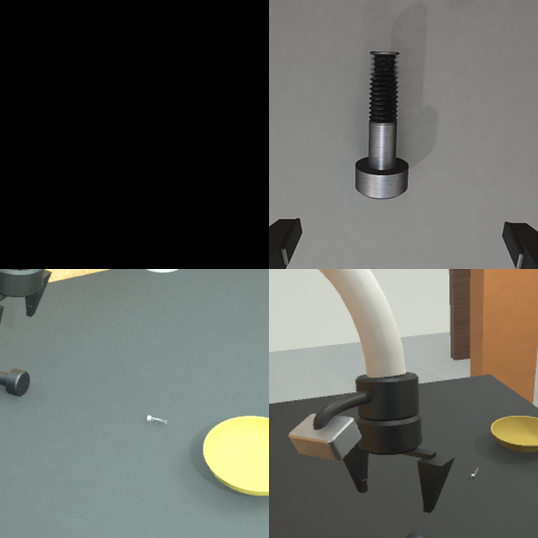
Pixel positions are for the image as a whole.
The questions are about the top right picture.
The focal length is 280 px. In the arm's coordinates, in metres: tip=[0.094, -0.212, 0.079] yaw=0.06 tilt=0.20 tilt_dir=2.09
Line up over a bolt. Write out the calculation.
Bolt: pixel (382, 135)
Going straight down, the gripper lands at: (412, 156)
Error right in the image ≈ -0.019 m
Error up in the image ≈ 0.024 m
Image right, in the arm's axes = (cos(yaw), sin(yaw)) = (cos(0.06), sin(0.06)) = (0.998, 0.060)
Image up, in the arm's axes = (-sin(yaw), cos(yaw)) = (-0.060, 0.998)
Move = error right × image right + error up × image up = -0.019 × (0.998, 0.060) + 0.024 × (-0.060, 0.998) = (-0.020, 0.023) m
Target = tip + move = (0.094, -0.212) + (-0.020, 0.023) = (0.074, -0.189) m
Distance to move = √((-0.020)² + 0.023²) = 0.030 m
Already lined up (within 0.02 m)? 0.030 ≥ 0.02, so no
